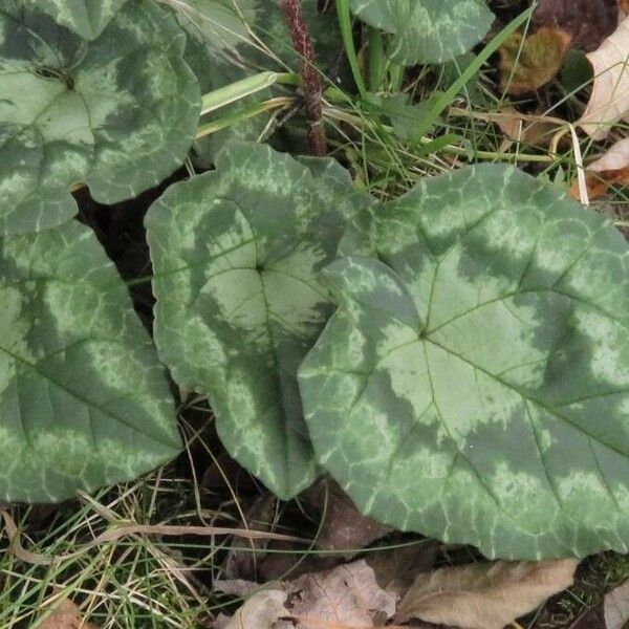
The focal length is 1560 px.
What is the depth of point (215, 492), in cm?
33.2
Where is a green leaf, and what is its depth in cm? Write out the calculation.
Pixel: (250, 295)
Edges: (246, 144), (268, 486)
Size in pixels = √((268 - 246)² + (486 - 144)²) = 343 px
Real size ≈ 6.8 cm
Depth = focal length × real size / size in pixels = 1560 × 6.8 / 343 = 30.9 cm
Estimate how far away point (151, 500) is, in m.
0.33
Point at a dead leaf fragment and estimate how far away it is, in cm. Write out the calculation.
Pixel: (343, 597)
Edges: (290, 590), (396, 600)
Size in pixels = √((396 - 290)² + (600 - 590)²) = 106 px
Real size ≈ 2.2 cm
Depth = focal length × real size / size in pixels = 1560 × 2.2 / 106 = 32.4 cm
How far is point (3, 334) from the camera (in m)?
0.31
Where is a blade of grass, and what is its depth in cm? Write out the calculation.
Pixel: (471, 71)
Edges: (416, 132), (532, 6)
Size in pixels = √((532 - 416)² + (132 - 6)²) = 171 px
Real size ≈ 3.6 cm
Depth = focal length × real size / size in pixels = 1560 × 3.6 / 171 = 32.8 cm
